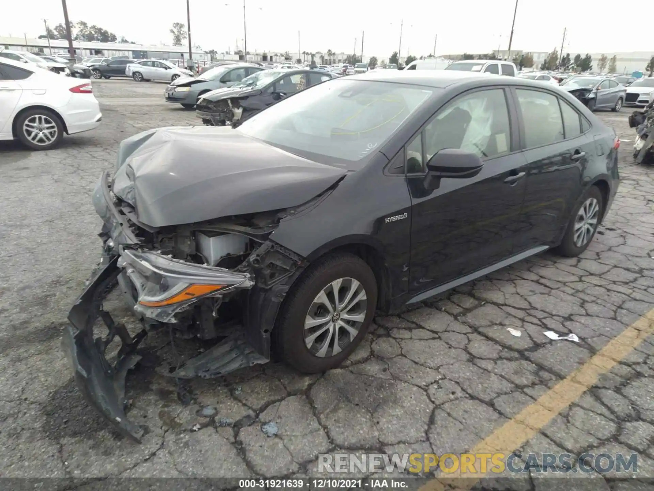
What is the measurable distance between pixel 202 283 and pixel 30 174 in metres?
6.03

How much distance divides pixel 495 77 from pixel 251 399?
9.61ft

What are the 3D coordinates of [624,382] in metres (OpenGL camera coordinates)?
(1.84, -0.85, -2.71)

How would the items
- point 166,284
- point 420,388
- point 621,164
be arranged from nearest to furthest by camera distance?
point 166,284, point 420,388, point 621,164

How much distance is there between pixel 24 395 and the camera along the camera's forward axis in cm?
238

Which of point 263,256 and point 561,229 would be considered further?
point 561,229

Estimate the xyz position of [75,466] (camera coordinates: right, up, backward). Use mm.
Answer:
(-1135, -995, -1979)

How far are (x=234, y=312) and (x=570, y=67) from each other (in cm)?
8843

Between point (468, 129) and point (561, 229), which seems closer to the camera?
point (468, 129)

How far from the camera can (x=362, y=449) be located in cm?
217

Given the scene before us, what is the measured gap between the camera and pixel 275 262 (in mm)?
2230

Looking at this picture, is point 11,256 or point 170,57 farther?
point 170,57

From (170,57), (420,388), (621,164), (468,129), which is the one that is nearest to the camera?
(420,388)

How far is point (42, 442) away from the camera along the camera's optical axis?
6.88 feet

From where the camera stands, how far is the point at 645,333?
323cm

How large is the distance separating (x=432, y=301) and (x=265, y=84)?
9.36 meters

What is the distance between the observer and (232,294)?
2.27m

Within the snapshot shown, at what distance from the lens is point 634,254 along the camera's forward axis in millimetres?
4625

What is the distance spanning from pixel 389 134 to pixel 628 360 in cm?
218

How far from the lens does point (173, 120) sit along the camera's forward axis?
40.3 feet

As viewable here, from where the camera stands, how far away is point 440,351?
9.66 ft

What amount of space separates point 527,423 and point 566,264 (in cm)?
248

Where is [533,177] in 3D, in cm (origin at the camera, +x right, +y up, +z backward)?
(162, 54, -346)
